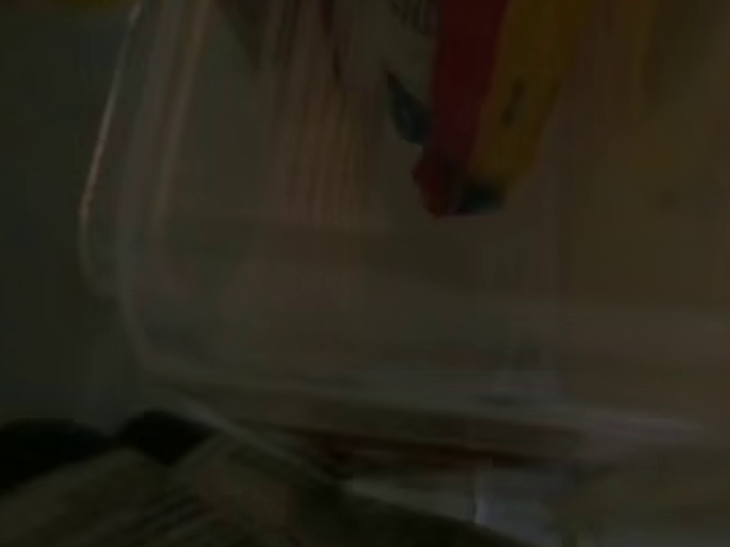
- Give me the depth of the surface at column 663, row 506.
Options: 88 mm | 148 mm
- 88 mm
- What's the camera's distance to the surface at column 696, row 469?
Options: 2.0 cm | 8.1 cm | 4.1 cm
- 8.1 cm
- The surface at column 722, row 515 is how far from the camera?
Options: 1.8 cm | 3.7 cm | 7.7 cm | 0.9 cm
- 7.7 cm
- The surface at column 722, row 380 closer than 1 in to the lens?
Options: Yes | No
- No
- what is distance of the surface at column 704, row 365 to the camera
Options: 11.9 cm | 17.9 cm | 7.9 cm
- 7.9 cm
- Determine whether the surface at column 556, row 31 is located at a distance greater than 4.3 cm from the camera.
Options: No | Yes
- Yes
